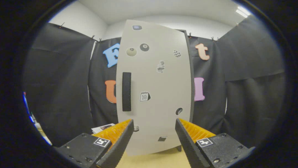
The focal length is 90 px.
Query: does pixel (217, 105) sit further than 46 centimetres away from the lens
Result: yes
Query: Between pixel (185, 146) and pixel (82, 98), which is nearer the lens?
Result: pixel (185, 146)
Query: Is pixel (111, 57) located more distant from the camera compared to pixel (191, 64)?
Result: yes
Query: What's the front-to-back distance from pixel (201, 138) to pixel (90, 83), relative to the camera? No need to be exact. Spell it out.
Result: ninety-one centimetres
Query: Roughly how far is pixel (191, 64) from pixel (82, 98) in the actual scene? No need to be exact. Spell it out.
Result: one hundred twenty-one centimetres
